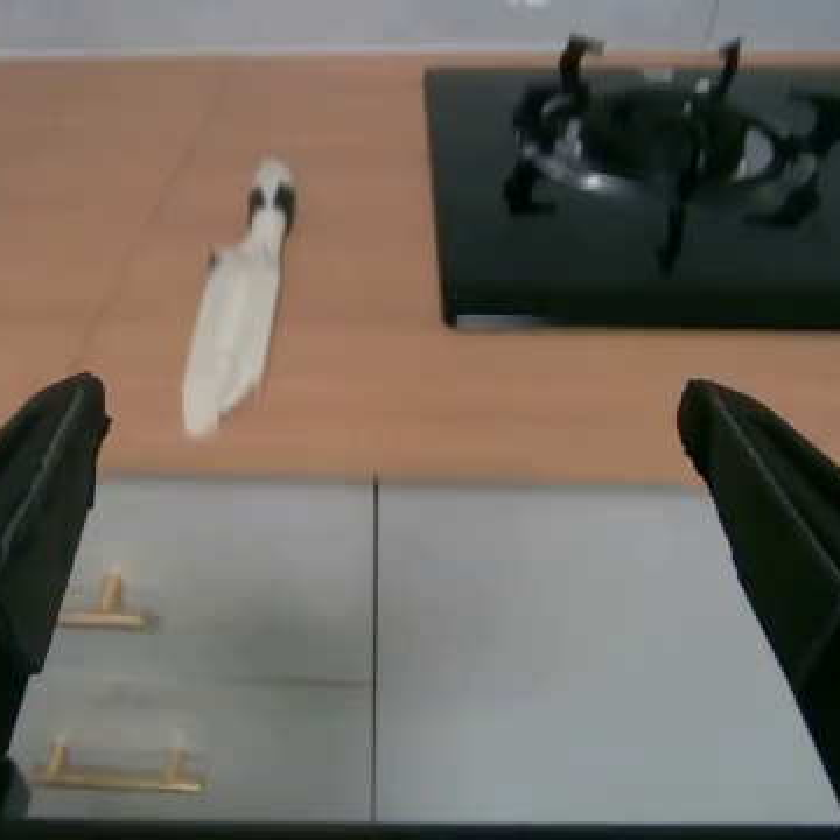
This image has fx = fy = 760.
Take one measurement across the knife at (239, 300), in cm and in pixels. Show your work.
Actual size ≈ 4.7 cm
Edges: (201, 293), (277, 307)
Size in pixels = √((277 - 201)² + (307 - 293)²) = 77 px
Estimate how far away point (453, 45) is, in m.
0.81
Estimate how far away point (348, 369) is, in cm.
40.9
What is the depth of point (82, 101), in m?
0.71
